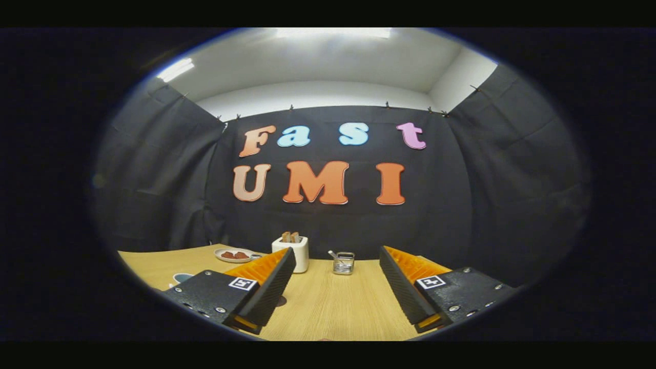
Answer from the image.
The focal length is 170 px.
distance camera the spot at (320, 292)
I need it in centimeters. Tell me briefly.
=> Around 44.2 centimetres.
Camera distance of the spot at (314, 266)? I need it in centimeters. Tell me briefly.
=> About 68.2 centimetres from the camera.
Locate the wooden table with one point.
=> (328, 312)
